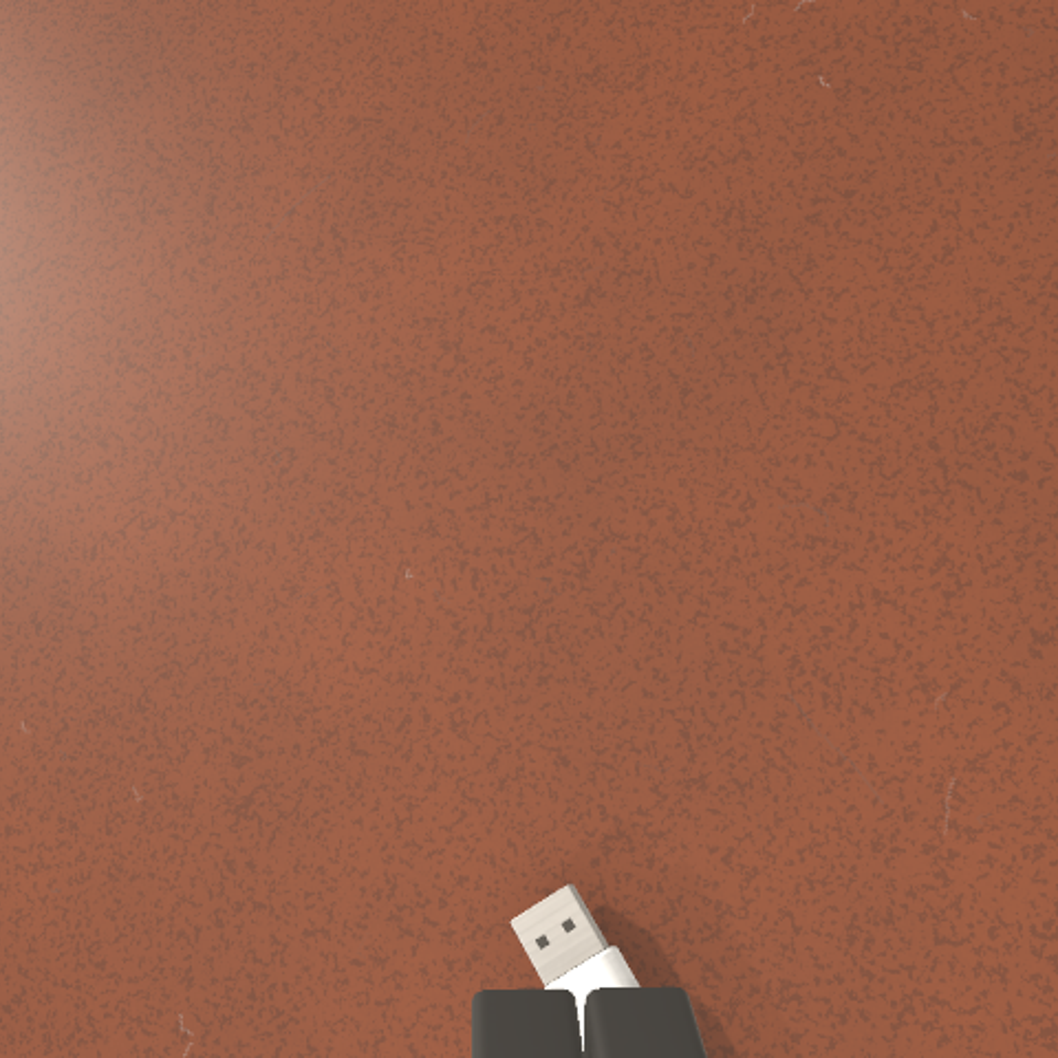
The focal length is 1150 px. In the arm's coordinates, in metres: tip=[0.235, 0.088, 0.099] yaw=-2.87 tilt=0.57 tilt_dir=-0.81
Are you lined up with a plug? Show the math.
Plug: pixel (569, 948)
Spot straight below the gripper: (688, 962)
Offset right in the picture ≈ -0.019 m
Offset up in the picture ≈ 0.003 m
Picture right, in the arm's axes = (cos(yaw), sin(yaw)) = (cos(-2.87), sin(-2.87)) = (-0.963, -0.268)
Picture up, in the arm's axes = (-sin(yaw), cos(yaw)) = (0.268, -0.963)
Move = offset right × picture right + offset up × picture up = -0.019 × (-0.963, -0.268) + 0.003 × (0.268, -0.963) = (0.019, 0.002) m
Goal = tip + move = (0.235, 0.088) + (0.019, 0.002) = (0.254, 0.090) m
Length of the move = √(0.019² + 0.002²) = 0.019 m
Lined up (within 0.02 m)? 0.019 < 0.02, so yes
